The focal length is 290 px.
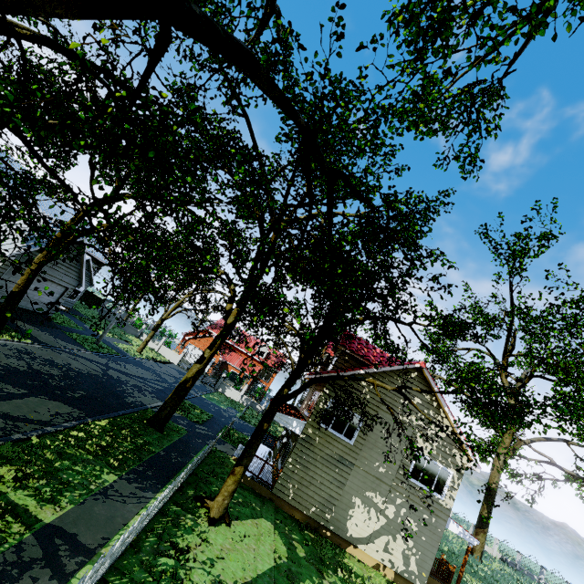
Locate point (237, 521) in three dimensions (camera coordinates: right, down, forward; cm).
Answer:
(-196, 828, 1054)

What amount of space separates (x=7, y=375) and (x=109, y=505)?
766 cm

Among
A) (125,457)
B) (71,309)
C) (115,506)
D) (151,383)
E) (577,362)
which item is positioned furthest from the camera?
(71,309)

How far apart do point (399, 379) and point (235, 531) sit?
10.2 meters

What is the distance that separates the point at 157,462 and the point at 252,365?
22.6ft

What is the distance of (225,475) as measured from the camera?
13766 mm

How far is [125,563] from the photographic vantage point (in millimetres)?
6473

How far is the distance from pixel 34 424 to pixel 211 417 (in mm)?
14495

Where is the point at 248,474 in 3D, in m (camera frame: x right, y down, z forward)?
(-2.12, 8.95, 14.28)

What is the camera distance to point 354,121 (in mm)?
8789

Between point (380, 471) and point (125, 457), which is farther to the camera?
point (380, 471)

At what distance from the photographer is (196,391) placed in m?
29.7

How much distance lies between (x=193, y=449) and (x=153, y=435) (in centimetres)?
224

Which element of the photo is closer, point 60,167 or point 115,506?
point 115,506

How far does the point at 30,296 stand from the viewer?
20.0 meters

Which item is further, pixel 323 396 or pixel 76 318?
pixel 76 318

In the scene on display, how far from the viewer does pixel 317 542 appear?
12438mm

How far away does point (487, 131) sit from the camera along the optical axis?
18.0m

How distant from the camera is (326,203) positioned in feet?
29.0

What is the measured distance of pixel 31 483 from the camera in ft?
23.5

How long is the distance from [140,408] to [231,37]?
1774cm

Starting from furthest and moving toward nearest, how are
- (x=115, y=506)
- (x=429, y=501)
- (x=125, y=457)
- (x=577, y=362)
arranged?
1. (x=577, y=362)
2. (x=429, y=501)
3. (x=125, y=457)
4. (x=115, y=506)

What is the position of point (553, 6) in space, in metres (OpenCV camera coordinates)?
(8.46, -9.22, 9.45)
